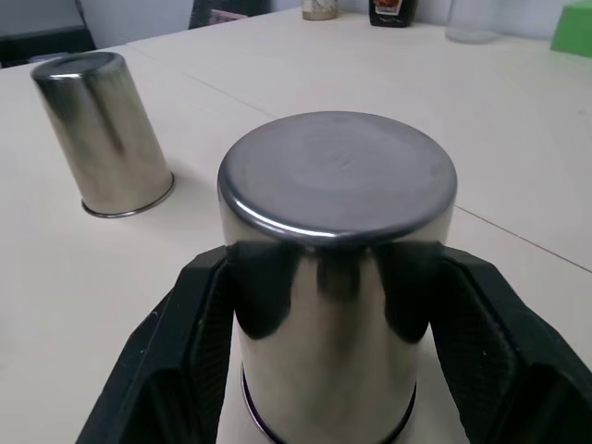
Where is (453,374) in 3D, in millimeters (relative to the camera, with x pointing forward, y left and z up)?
(78, -35, -33)

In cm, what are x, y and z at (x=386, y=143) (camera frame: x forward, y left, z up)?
(8.7, -2.3, 1.9)

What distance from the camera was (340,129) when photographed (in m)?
0.094

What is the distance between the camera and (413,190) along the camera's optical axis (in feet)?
0.236

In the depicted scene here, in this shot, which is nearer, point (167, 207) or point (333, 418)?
point (333, 418)

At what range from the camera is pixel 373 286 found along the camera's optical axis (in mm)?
68

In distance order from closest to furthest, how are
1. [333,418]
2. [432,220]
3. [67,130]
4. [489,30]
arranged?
[432,220], [333,418], [67,130], [489,30]

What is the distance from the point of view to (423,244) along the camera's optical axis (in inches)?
2.64

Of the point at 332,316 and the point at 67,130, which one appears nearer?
the point at 332,316

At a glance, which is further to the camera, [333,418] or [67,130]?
[67,130]

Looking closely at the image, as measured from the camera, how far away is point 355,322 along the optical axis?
7.2 cm

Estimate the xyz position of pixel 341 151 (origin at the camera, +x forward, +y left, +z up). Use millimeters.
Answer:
(85, -12, 16)

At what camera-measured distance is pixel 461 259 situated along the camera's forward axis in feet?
0.262

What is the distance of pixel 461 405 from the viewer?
0.246 feet

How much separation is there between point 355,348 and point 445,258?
0.029 meters

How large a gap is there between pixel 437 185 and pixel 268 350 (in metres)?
0.051

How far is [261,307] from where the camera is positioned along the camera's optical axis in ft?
0.248

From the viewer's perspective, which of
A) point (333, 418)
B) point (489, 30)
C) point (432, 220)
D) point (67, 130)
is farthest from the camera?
point (489, 30)

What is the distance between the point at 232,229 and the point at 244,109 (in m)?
0.302

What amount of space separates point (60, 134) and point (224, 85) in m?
0.243

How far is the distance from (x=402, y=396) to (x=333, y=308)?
1.76 inches

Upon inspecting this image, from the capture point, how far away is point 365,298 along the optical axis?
0.226ft
